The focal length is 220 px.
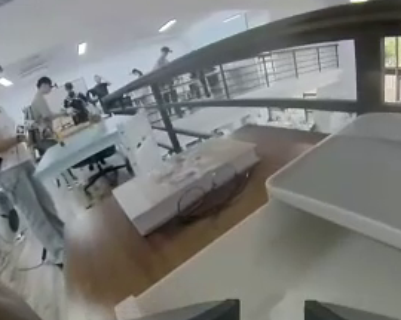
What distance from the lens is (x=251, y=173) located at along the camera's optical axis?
443 millimetres

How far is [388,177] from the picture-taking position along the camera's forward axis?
155 millimetres

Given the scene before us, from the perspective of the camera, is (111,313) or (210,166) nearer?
(111,313)

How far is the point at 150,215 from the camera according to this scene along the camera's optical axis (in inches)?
14.81

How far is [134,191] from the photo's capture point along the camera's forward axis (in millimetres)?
451

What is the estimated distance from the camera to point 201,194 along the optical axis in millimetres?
414

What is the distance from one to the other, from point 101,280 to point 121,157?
339.7cm

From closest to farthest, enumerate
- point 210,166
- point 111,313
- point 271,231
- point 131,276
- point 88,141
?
1. point 271,231
2. point 111,313
3. point 131,276
4. point 210,166
5. point 88,141

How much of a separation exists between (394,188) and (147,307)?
235 millimetres

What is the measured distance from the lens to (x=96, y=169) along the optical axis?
345.0 centimetres

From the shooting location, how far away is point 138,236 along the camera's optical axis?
385 mm

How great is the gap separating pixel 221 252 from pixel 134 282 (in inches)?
6.69

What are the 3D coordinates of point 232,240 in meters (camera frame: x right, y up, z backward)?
(0.028, -0.076, -0.200)

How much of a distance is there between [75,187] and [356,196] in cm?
370.8

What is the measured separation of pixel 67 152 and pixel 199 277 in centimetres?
167.2

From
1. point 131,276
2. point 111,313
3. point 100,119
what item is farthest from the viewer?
point 100,119

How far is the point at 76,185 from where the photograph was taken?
3291 millimetres

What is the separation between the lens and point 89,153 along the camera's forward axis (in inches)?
59.10

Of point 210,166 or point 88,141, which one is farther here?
point 88,141

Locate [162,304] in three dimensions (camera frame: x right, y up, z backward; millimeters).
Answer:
(-39, -121, -174)

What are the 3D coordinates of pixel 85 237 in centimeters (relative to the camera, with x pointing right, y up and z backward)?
(-24.4, -15.1, -44.8)

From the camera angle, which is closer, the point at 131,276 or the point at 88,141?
the point at 131,276

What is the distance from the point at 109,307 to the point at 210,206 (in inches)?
8.61
